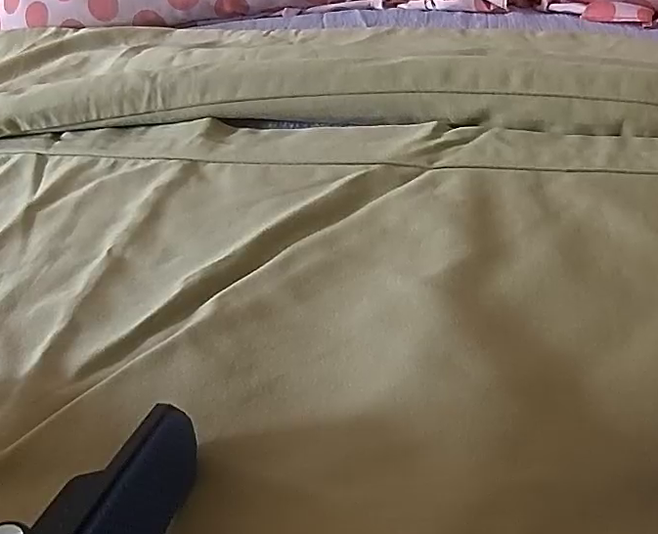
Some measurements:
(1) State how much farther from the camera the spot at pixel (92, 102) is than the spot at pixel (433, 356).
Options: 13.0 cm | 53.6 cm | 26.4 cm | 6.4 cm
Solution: 13.0 cm
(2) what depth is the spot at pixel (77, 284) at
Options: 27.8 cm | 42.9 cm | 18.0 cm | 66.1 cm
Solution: 18.0 cm
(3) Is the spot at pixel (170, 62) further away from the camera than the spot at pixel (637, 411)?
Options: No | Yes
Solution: Yes
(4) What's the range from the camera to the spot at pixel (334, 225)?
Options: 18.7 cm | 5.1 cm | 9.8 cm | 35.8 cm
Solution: 18.7 cm
